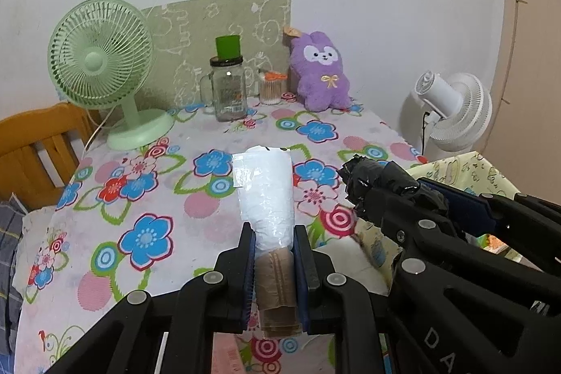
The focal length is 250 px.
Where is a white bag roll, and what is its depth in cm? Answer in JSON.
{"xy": [263, 173], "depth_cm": 12.0}
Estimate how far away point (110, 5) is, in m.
0.29
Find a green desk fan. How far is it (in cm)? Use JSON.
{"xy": [101, 46], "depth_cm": 31.1}
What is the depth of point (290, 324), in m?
0.09
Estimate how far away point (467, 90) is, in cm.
60.3
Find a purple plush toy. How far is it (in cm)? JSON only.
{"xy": [324, 85], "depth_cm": 55.8}
